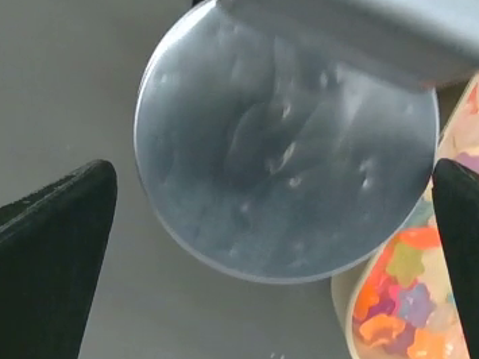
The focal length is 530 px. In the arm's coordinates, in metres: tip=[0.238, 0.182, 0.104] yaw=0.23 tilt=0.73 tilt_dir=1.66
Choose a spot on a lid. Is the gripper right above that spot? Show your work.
Lid: pixel (246, 219)
Where the gripper would land: (272, 180)
Error right in the picture ≈ -0.007 m
Error up in the picture ≈ -0.009 m
Picture right, in the arm's axes = (cos(yaw), sin(yaw)) = (cos(0.23), sin(0.23)) = (0.974, 0.228)
Picture up, in the arm's axes = (-sin(yaw), cos(yaw)) = (-0.228, 0.974)
Move = error right * picture right + error up * picture up = -0.007 * (0.974, 0.228) + (-0.009) * (-0.228, 0.974) = (-0.005, -0.010) m
New position = tip + move = (0.238, 0.182) + (-0.005, -0.010) = (0.233, 0.172) m
Length of the move = sqrt((-0.005)^2 + (-0.010)^2) = 0.011 m
Lined up (within 0.02 m)? 0.011 < 0.02, so yes
